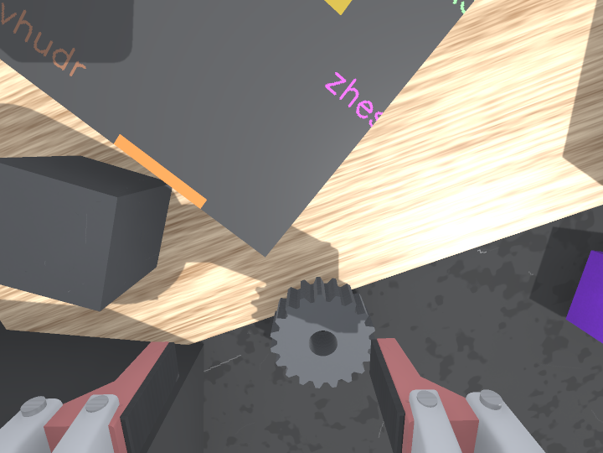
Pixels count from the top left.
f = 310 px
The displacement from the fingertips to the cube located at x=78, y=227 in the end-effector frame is 5.5 cm to the left, 4.5 cm up and 0.2 cm back.
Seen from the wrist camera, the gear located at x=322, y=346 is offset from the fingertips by 1.8 cm to the right.
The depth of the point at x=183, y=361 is 12.9 cm.
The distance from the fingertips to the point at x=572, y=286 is 12.9 cm.
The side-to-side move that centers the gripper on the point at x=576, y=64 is 10.6 cm to the right.
